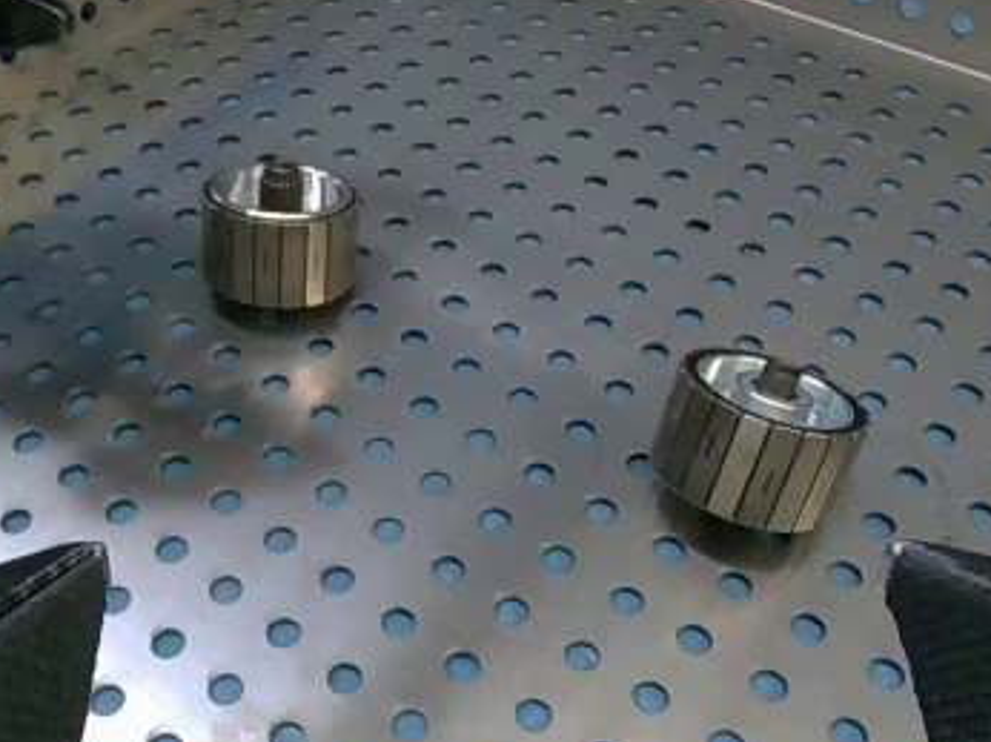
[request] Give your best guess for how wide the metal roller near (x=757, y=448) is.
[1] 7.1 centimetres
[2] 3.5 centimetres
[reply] 2
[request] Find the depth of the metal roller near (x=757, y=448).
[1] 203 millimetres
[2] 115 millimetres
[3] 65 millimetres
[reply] 1
